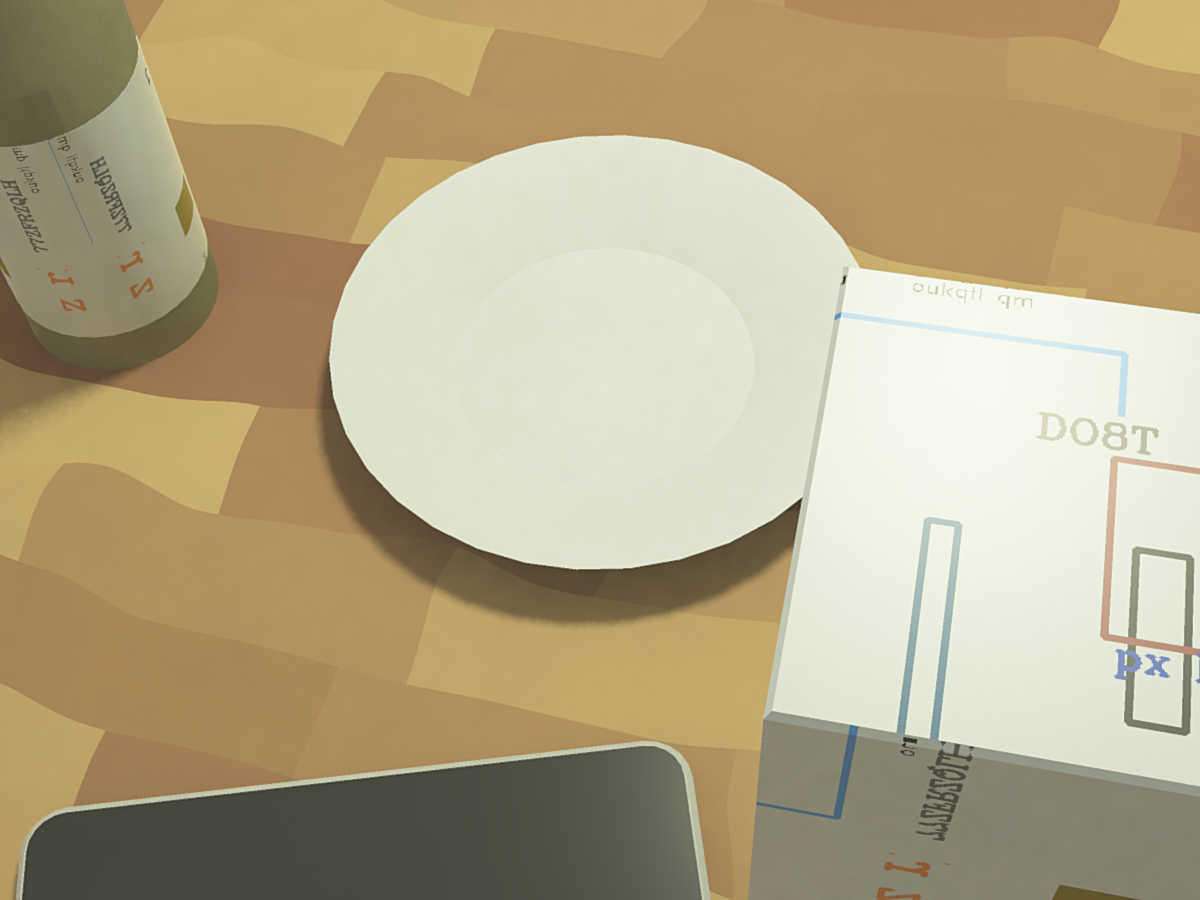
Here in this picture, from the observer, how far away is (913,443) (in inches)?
7.83

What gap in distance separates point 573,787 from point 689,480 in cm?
9.1

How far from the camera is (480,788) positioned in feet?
1.304

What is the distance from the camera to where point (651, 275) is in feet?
1.604

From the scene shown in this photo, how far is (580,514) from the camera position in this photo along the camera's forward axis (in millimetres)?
436

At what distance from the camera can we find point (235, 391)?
477mm

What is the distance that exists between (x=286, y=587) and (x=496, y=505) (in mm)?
59

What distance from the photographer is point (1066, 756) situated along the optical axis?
0.577 feet

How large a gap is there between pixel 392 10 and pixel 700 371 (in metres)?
0.184

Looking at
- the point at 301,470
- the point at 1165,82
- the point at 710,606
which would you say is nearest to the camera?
the point at 710,606

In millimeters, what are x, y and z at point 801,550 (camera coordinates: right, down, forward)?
(23, 11, 191)

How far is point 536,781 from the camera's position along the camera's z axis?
398mm

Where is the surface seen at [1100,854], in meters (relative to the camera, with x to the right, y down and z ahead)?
(0.056, 0.045, 0.191)

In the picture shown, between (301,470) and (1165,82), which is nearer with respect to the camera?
(301,470)

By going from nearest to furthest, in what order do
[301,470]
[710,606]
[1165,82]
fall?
[710,606], [301,470], [1165,82]

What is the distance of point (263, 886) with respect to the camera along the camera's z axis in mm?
386

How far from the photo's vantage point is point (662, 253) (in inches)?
19.41

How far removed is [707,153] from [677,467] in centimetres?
10.3

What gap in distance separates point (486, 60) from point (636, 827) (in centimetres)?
26.9

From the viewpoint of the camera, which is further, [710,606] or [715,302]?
[715,302]

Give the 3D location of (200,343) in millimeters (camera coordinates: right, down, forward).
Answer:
(-115, -31, 487)

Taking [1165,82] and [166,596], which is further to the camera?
[1165,82]

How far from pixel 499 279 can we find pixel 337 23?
0.427 feet
